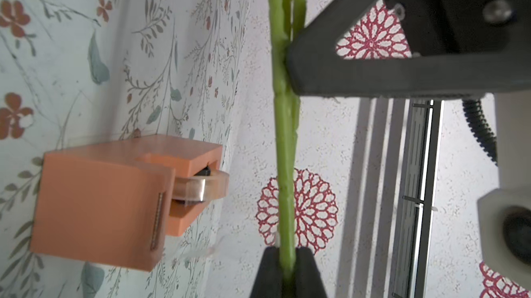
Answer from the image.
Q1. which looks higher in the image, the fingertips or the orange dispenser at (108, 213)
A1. the orange dispenser at (108, 213)

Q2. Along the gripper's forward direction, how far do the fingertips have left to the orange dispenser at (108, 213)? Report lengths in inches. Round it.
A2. 1 in

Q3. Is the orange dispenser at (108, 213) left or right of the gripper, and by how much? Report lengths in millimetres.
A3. left 84 mm

